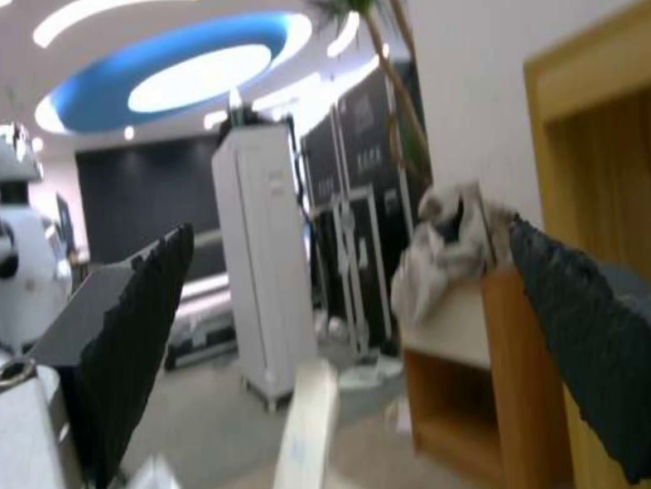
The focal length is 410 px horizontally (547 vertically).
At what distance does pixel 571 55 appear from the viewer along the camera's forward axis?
82.3 cm

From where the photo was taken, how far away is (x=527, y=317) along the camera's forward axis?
3.403 feet

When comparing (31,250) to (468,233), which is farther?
(31,250)

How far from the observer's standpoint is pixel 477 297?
1.048 m

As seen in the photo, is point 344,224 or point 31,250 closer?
point 31,250

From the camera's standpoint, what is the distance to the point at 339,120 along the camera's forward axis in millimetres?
3680

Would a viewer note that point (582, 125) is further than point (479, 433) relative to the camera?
No

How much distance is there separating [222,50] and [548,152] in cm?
554.0

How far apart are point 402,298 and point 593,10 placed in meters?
0.916

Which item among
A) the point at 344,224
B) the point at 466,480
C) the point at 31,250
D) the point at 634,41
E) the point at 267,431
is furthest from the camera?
the point at 344,224

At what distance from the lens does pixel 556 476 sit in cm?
101.1

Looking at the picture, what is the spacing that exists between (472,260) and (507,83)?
82.6 centimetres

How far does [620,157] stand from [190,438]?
2002mm

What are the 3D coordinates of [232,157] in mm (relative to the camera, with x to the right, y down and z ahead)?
(-461, -326, 1996)

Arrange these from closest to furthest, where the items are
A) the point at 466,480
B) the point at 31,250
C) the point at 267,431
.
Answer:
the point at 466,480
the point at 31,250
the point at 267,431

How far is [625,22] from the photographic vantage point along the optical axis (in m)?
0.726

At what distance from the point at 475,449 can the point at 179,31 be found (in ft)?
17.792

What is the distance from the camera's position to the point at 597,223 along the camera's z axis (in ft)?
2.998

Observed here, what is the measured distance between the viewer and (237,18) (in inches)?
214.26

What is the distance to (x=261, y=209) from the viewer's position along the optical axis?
6.617 ft

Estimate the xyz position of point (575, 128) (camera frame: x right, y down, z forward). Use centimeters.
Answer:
(57.9, -20.3, 93.4)

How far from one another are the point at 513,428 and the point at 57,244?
5.481ft

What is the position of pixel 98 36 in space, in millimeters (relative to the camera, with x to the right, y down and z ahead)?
(-2833, -1951, 4969)
